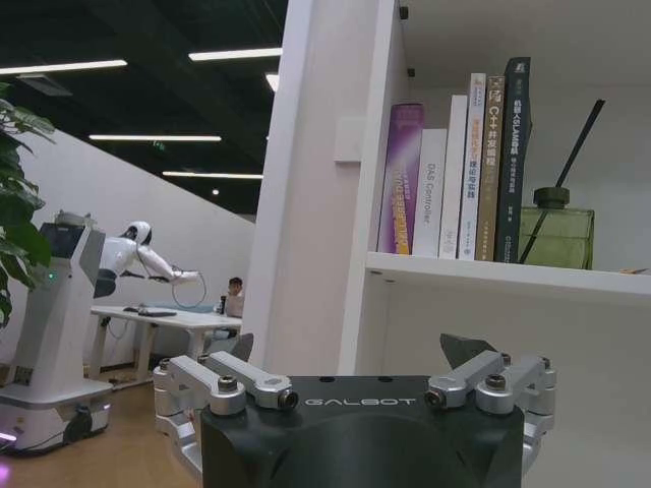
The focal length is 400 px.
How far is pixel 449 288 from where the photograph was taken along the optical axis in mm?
597

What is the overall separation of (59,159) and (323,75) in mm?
3513

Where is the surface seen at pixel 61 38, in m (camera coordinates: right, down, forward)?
(-2.968, -2.386, 4.499)

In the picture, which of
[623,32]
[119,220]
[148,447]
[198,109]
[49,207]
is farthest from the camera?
[198,109]

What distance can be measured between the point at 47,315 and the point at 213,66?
3857mm

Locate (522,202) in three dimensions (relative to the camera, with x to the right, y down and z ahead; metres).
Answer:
(0.308, -0.071, 0.618)

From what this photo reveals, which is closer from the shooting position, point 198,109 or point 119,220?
point 119,220

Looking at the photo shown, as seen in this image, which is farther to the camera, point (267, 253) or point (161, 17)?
point (161, 17)

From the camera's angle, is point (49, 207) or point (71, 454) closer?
point (71, 454)

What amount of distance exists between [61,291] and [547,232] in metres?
2.399

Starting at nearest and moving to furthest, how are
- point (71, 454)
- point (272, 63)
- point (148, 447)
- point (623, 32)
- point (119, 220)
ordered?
point (623, 32), point (71, 454), point (148, 447), point (119, 220), point (272, 63)

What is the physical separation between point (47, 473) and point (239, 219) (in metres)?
4.168

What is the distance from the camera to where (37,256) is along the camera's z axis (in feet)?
6.170

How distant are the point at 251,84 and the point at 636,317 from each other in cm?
548.0

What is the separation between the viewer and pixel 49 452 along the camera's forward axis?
2.130 meters

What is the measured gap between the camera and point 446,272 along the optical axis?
16.05 inches

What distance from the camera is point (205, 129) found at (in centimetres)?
617.9

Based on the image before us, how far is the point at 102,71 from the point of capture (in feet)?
17.360

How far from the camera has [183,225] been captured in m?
4.774

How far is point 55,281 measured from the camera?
217.0cm

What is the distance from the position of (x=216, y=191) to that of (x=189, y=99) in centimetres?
179.1

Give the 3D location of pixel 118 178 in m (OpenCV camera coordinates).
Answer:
(-2.039, -0.698, 3.951)

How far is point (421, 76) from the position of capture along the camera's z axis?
0.653 metres
